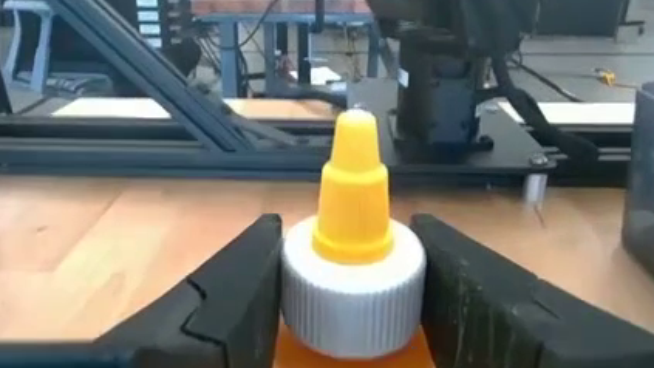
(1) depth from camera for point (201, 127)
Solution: 13.2 inches.
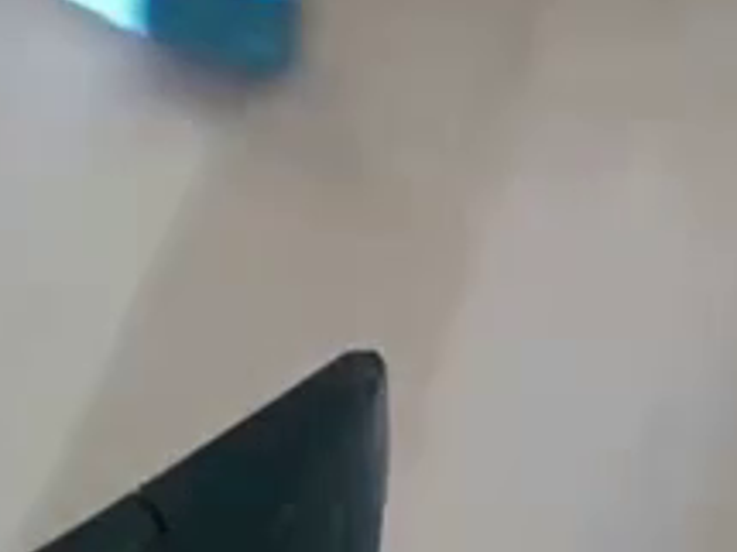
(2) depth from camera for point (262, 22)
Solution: 7.5 inches.
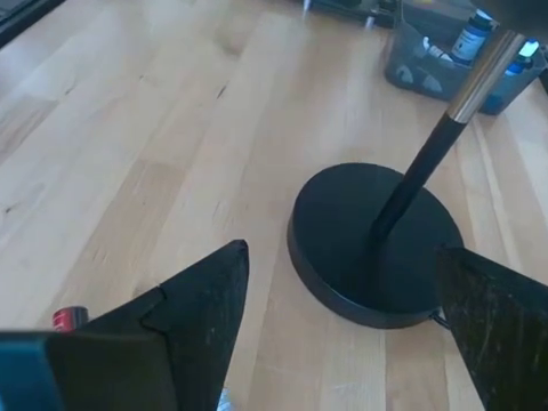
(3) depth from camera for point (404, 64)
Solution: 18.9 inches.
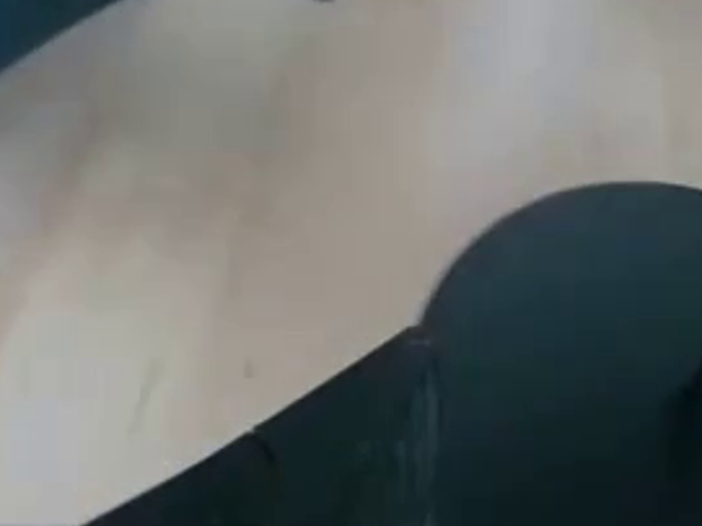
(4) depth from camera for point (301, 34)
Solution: 12.5 inches.
